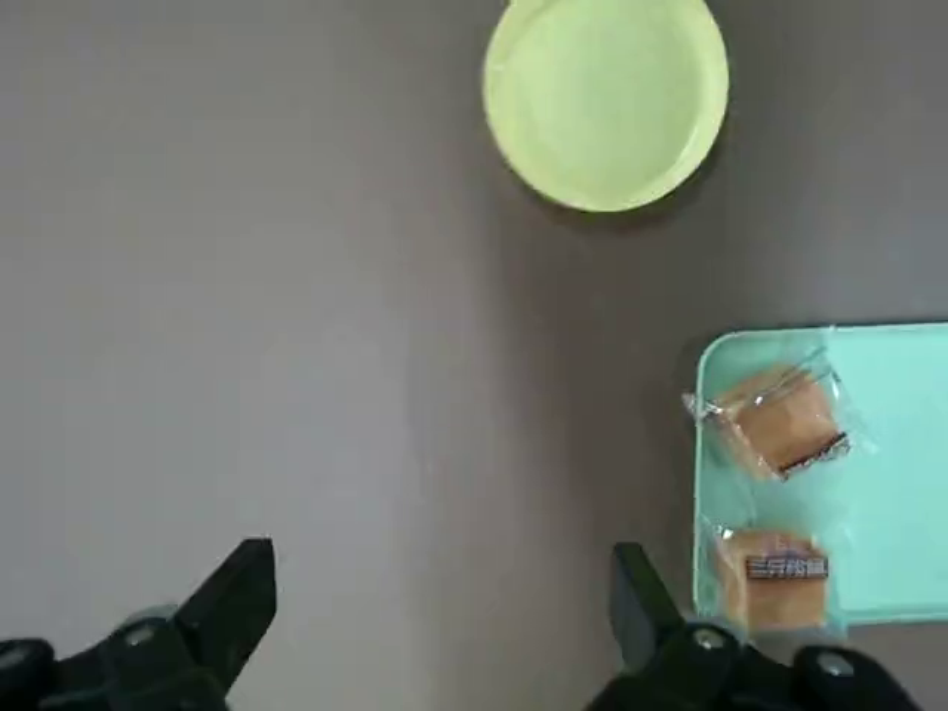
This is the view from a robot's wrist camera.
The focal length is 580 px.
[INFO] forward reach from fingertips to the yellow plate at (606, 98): 32.3cm
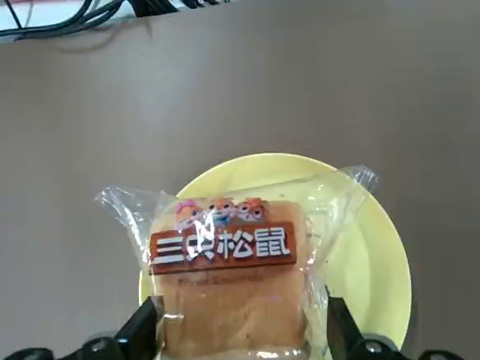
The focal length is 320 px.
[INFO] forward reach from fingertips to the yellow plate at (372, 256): 7.6cm
